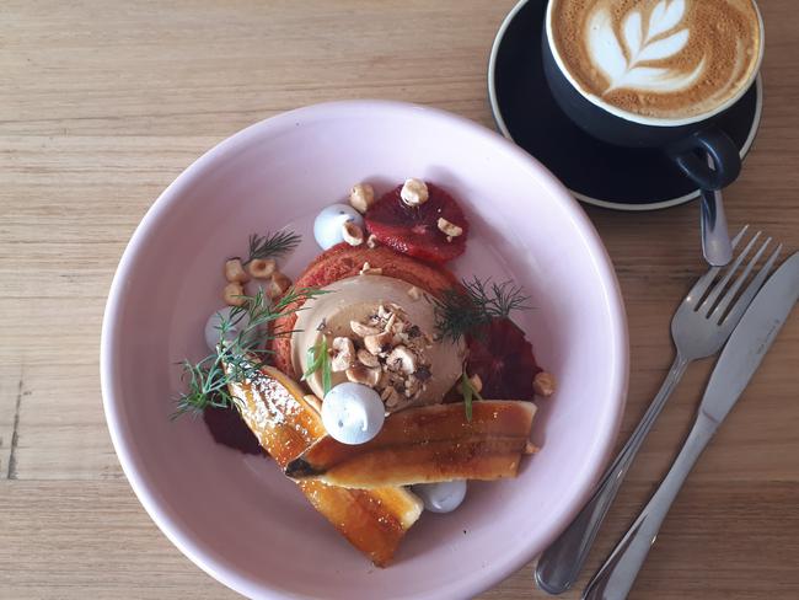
**To grasp the caramelized banana slice seen at (425, 446), what opening width is needed? Give it in centimetres.**
3.3 cm

**To grasp the fork tine seen at (738, 284), what opening width is needed? Give it in centimetres.**
0.4 cm

**The dill sprig seen at (236, 351): how long? Give it in centimetres.**
8.0 cm

**Judging true size rather than image size, which is larger, the fork tine seen at (738, 284) or the caramelized banana slice seen at (425, 446)?**
the caramelized banana slice

**Please report the distance between the lens and the silver fork seen at (691, 343). Give it in centimetres.**
52.6 cm

**How much is the distance from the silver fork seen at (691, 343) to the coffee cup handle seen at (698, 160)? Give it in centimetres.**
8.7 cm

